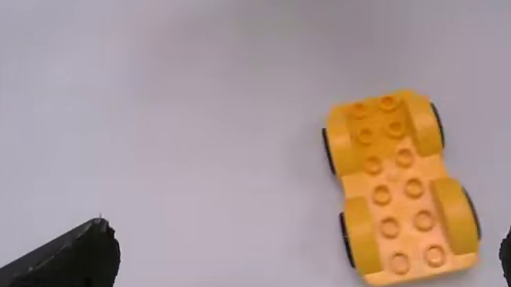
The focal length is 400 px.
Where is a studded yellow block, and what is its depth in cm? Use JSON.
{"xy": [409, 218], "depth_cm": 18.7}
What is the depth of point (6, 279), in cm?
6.4
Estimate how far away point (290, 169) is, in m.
0.23
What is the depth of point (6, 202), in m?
0.26
